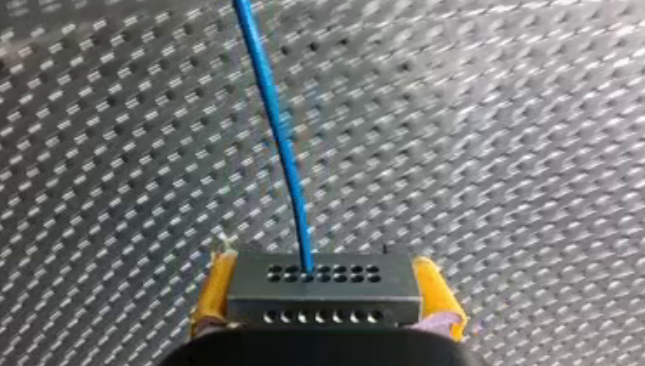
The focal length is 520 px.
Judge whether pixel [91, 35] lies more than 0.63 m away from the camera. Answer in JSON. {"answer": false}
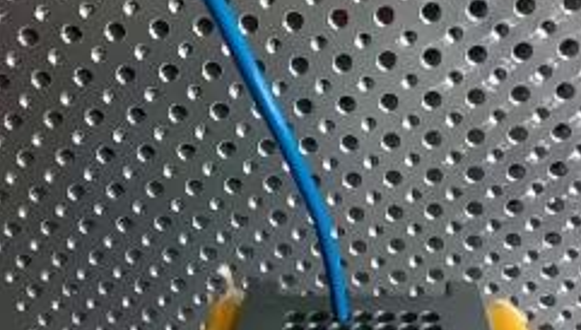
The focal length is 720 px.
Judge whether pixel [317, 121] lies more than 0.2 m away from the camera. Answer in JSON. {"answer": true}
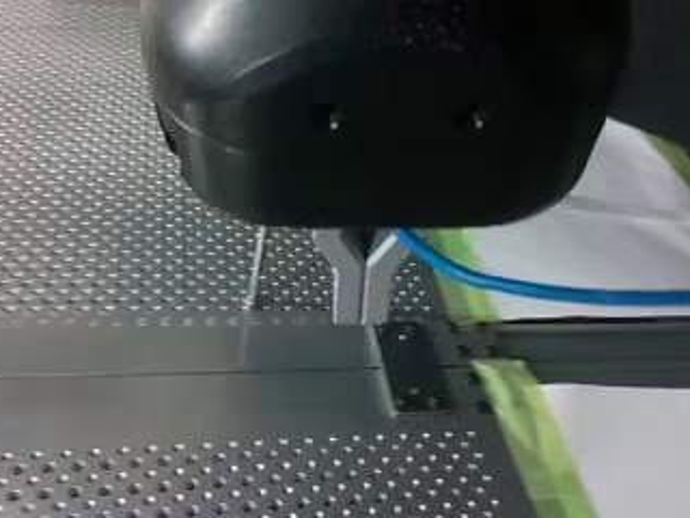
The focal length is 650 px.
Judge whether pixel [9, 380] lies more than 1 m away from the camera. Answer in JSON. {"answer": false}
